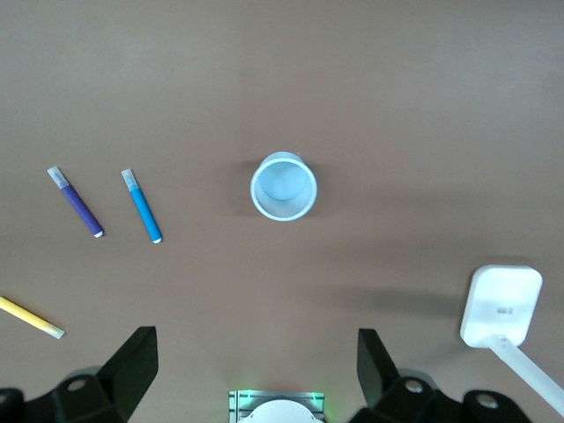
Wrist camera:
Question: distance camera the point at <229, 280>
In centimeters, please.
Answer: 62.0 cm.

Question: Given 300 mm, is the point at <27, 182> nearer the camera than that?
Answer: No.

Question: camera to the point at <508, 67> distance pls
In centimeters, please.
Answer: 51.8 cm.

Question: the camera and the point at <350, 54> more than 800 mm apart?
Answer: No.

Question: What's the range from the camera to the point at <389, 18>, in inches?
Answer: 19.6 in.

